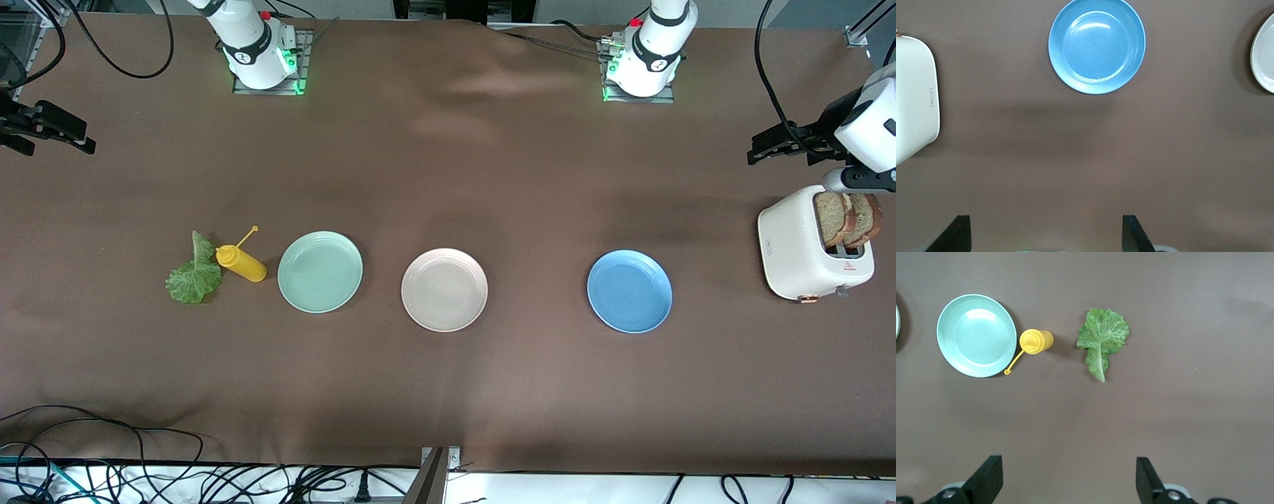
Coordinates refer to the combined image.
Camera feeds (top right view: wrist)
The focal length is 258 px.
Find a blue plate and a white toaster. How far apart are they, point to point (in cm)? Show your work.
Blue plate: at (1097, 44), depth ≈ 54.1 cm
White toaster: at (906, 93), depth ≈ 43.8 cm
Gap in the image plane ≈ 35.9 cm
Depth gap = 54.1 − 43.8 = 10.3 cm
Straight-line distance = √(gap in the image plane² + depth gap²) = √(35.9² + 10.3²) = 37.3 cm
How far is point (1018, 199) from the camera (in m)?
0.649
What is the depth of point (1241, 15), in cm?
53.8
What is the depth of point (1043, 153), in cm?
61.5
